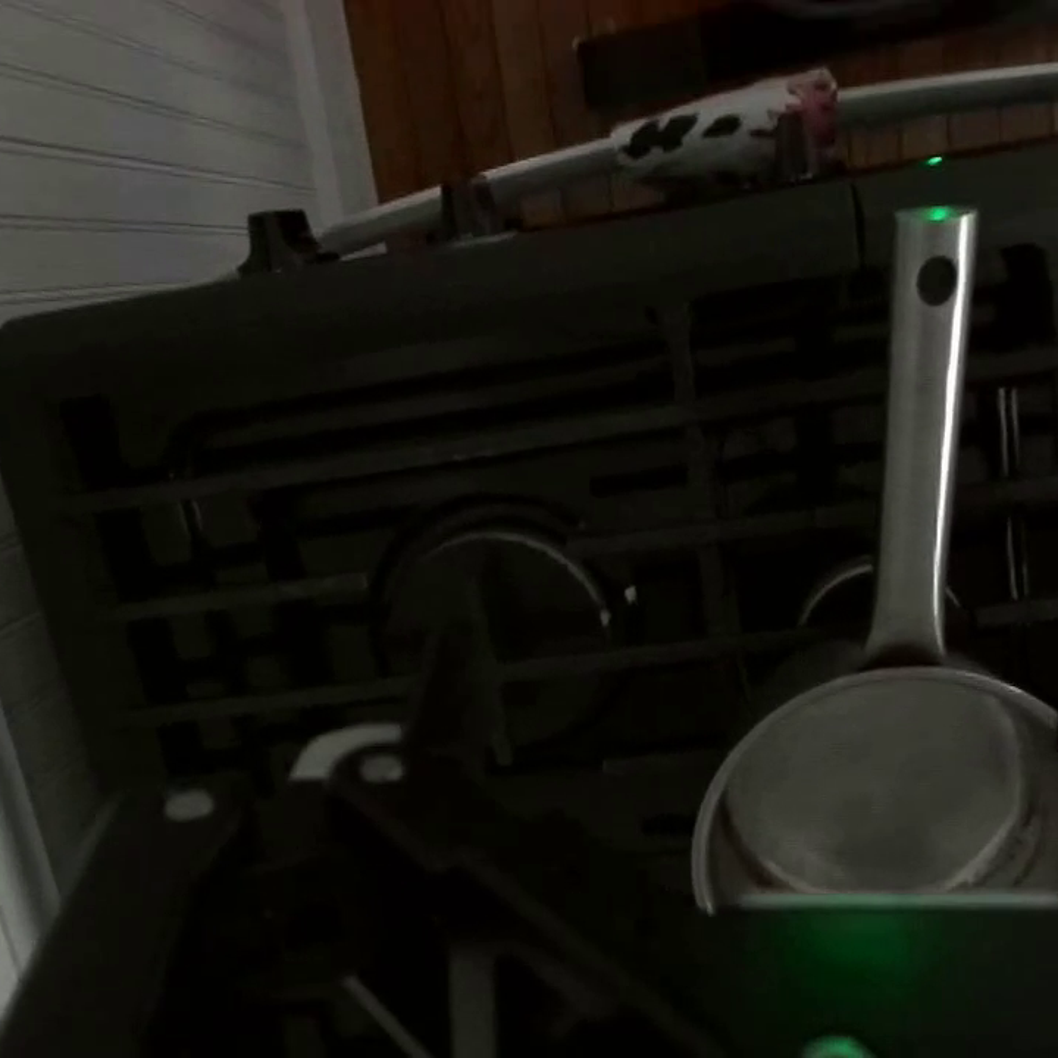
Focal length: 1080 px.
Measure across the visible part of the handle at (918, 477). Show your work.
Actual span ~ 15.2 cm
Edges: (905, 663), (937, 208)
Span in the image = sqrt((937 - 905)**2 + (663 - 208)**2) = 456 px
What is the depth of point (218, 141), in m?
0.95
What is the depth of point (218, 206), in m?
0.93
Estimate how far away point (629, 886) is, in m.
0.09
